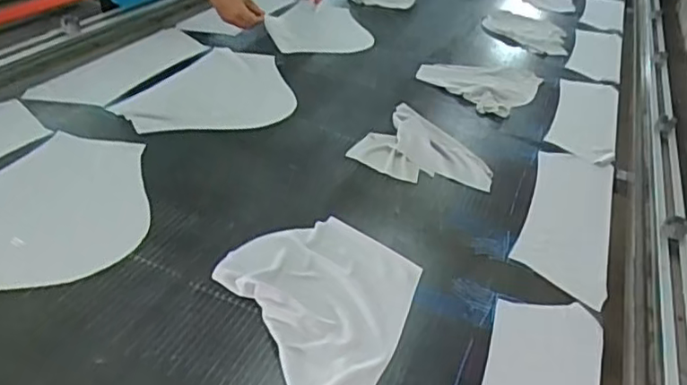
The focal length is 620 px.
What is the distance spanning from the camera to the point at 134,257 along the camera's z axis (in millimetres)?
860

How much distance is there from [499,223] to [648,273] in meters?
0.25

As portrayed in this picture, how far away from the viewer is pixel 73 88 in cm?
119.8

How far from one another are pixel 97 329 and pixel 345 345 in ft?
0.99

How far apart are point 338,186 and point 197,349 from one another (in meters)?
0.41

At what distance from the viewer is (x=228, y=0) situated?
1.43m

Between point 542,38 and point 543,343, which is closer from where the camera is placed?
point 543,343

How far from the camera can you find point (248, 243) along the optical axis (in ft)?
2.92

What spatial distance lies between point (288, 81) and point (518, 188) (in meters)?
0.55

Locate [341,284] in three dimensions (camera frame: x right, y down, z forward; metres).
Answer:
(-0.003, 0.128, 0.871)

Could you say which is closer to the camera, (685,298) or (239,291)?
(239,291)

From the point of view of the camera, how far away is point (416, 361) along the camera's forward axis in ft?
2.58

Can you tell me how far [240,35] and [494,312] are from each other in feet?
3.08

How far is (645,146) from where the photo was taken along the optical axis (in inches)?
57.21

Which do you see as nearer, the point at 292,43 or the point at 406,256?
the point at 406,256

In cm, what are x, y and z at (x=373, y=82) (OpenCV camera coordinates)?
(6.9, -25.1, 142.5)

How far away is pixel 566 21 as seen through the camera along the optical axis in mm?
2230

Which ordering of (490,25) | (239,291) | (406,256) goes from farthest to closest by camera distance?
(490,25), (406,256), (239,291)

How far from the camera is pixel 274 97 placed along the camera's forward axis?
1.31 metres

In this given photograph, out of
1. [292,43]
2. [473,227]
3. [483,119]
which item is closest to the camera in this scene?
[473,227]

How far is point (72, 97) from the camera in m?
1.20

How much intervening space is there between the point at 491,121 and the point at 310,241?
0.64 m

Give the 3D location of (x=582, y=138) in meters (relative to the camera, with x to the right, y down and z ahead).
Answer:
(0.547, -0.124, 1.429)
